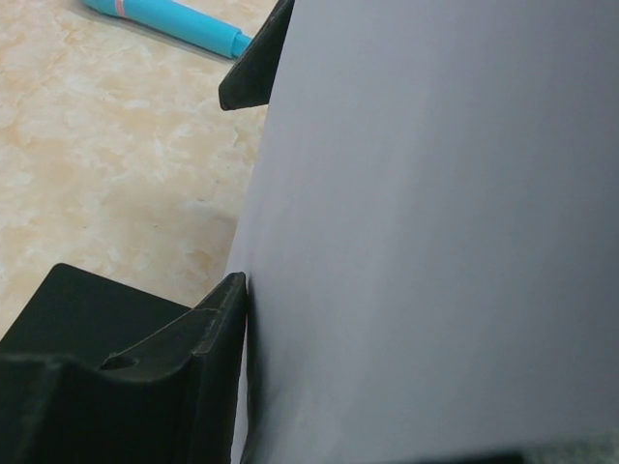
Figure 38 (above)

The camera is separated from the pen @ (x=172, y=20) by 44.3 centimetres.
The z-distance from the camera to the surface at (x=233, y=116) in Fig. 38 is 41.3 centimetres.
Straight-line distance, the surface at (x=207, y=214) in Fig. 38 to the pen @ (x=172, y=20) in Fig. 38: 24.8 centimetres.
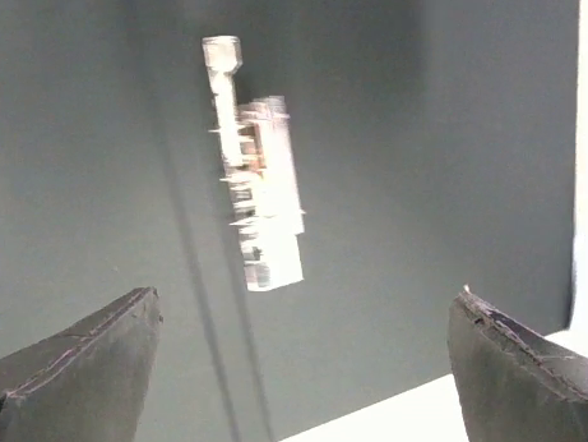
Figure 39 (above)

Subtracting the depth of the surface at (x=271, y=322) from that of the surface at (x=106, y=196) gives -4.9 centimetres.
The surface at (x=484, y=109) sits 32.3 centimetres from the camera.
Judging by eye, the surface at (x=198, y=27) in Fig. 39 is 26.0 centimetres from the camera.
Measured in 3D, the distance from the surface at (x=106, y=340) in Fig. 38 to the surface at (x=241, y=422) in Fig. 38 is 19.6 centimetres.
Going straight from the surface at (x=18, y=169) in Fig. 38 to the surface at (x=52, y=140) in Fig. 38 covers 4.1 centimetres.
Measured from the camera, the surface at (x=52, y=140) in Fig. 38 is 35.5 centimetres away.
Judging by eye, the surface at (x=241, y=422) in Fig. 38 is 11.6 centimetres from the camera.
